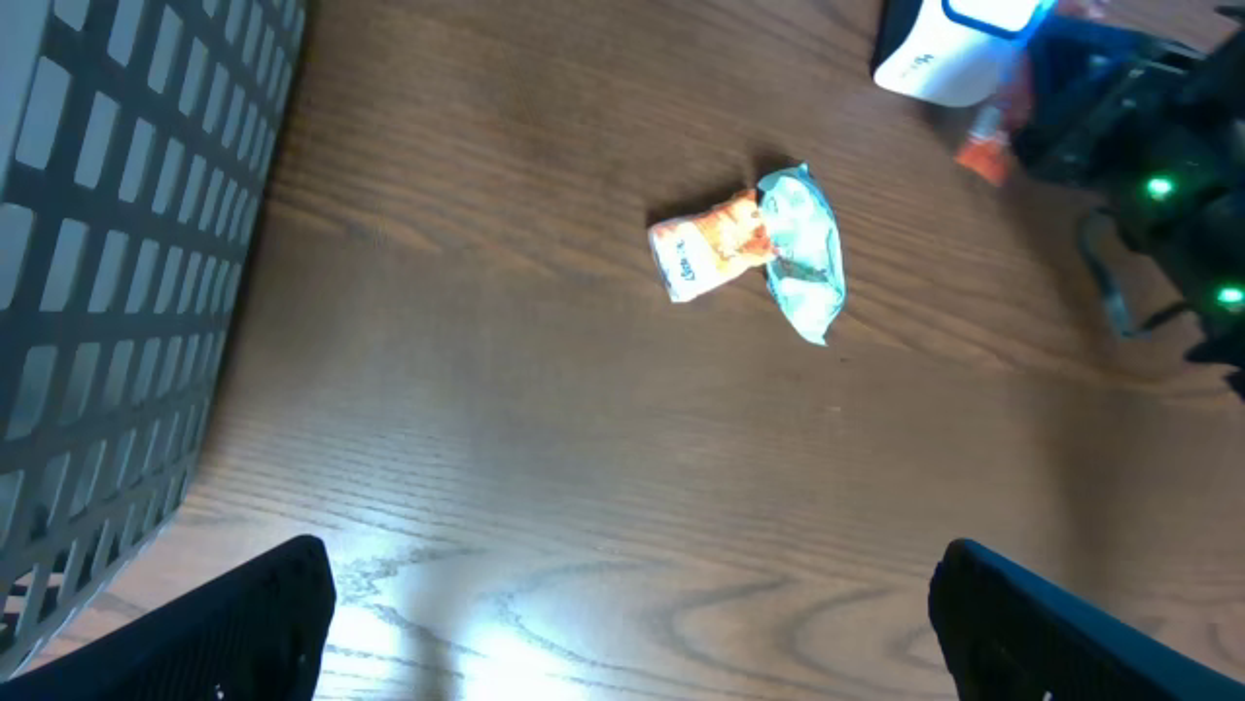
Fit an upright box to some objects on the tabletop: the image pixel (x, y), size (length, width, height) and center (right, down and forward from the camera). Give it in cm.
1. light blue plastic wrapper: [806, 277]; [11.3, 4.3, 5.0]; [11.5, -5.9, 42.3] cm

